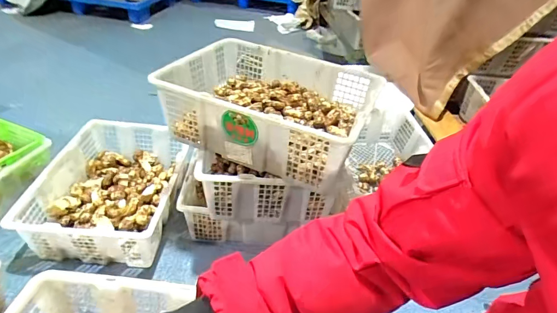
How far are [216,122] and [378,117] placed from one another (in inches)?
30.35

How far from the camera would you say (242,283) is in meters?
0.383

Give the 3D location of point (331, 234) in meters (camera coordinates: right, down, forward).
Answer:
(0.061, 0.091, 0.405)

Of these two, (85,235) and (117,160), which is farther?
(117,160)

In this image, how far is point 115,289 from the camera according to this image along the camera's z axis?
53.6cm

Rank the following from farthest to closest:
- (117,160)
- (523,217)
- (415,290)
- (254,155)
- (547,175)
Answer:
(117,160) > (254,155) > (415,290) > (523,217) > (547,175)

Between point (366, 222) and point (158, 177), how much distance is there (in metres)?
0.891

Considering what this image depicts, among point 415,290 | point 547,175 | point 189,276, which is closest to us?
point 547,175

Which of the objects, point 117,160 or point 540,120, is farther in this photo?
point 117,160

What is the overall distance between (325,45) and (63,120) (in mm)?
1494

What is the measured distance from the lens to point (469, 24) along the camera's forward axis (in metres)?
1.305

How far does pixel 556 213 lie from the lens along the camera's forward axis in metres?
0.195

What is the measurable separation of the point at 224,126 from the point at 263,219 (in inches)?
10.37

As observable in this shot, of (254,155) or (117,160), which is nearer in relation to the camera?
(254,155)

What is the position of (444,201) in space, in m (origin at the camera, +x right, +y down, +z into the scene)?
(0.143, 0.039, 0.300)

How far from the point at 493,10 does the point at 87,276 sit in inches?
60.04

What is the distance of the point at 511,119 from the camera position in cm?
22.4

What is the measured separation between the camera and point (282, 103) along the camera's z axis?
85.5cm

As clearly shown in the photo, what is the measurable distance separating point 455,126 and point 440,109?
0.338ft

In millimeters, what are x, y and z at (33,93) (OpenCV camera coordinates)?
(-1190, -307, 1694)

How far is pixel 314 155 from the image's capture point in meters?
0.688

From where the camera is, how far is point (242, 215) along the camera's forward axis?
2.801 feet

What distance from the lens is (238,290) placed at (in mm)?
376
